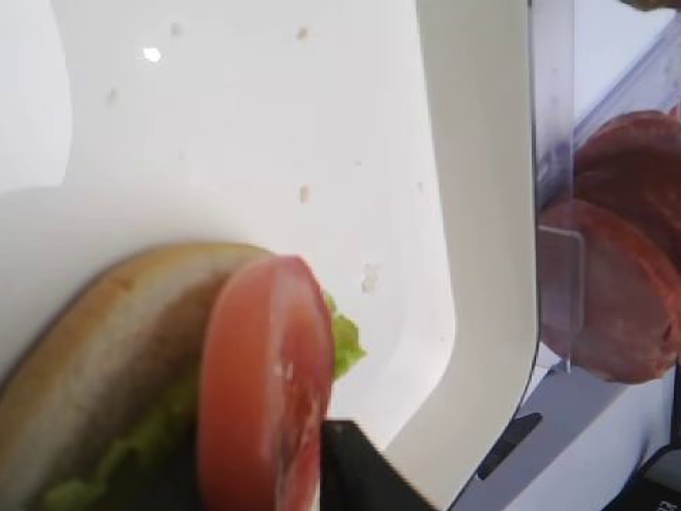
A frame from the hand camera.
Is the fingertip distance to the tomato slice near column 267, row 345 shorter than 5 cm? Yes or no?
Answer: yes
